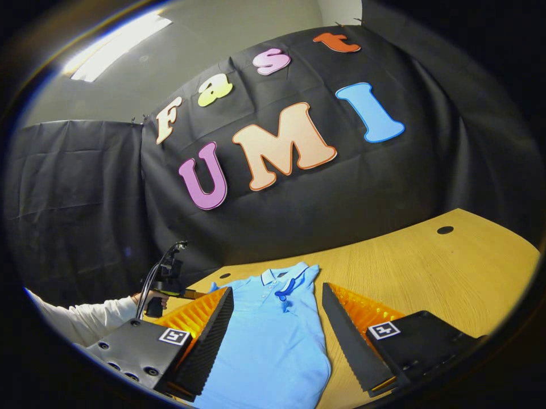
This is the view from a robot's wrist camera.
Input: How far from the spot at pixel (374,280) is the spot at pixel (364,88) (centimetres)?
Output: 80.7 centimetres
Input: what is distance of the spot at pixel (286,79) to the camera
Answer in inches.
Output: 26.4 inches
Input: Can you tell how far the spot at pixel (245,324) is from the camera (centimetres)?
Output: 32.3 centimetres
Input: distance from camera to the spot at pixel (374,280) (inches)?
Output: 13.1 inches
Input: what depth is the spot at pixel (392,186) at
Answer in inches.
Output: 21.8 inches
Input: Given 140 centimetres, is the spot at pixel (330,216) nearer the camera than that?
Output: yes
